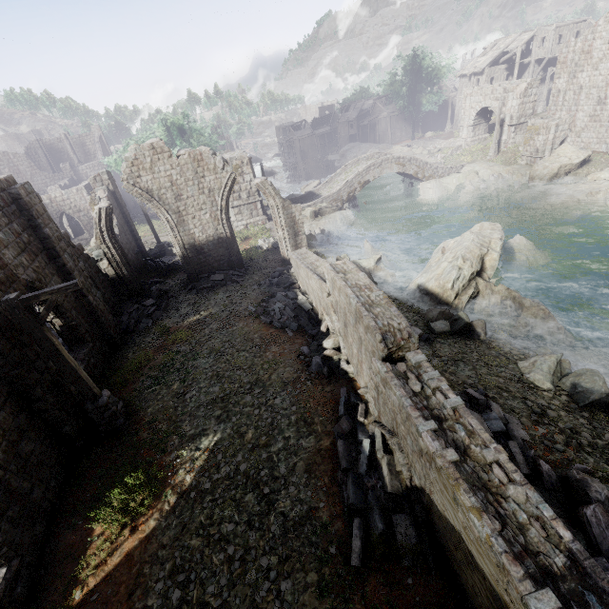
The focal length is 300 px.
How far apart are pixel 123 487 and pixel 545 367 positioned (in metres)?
12.2

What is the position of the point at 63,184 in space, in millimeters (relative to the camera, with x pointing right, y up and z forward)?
(-33123, 16529, 41812)

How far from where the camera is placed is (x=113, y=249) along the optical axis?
15922 millimetres

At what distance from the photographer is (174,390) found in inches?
409

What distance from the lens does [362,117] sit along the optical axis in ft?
231

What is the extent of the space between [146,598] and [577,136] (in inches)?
1631

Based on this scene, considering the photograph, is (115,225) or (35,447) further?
(115,225)

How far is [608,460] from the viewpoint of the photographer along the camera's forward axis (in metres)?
6.65

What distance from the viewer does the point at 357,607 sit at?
16.0ft

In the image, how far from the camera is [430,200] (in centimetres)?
3222

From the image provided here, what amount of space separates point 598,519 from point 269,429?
6505 mm

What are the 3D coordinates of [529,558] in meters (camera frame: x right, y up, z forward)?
(2.44, -2.75, 3.31)

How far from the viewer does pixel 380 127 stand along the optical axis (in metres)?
62.3

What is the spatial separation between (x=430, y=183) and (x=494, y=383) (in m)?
30.0

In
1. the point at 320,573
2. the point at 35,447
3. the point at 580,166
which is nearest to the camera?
the point at 320,573

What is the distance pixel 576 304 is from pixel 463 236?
6.16m

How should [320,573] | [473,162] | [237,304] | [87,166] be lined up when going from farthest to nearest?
[87,166]
[473,162]
[237,304]
[320,573]

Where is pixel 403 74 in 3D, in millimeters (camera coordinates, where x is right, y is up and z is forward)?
(16573, 38300, 50750)

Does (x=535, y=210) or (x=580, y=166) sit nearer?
(x=535, y=210)

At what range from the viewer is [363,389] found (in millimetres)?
7965

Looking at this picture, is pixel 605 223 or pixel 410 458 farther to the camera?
pixel 605 223

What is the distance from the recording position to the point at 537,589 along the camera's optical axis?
9.96ft

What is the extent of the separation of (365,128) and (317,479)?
8154cm
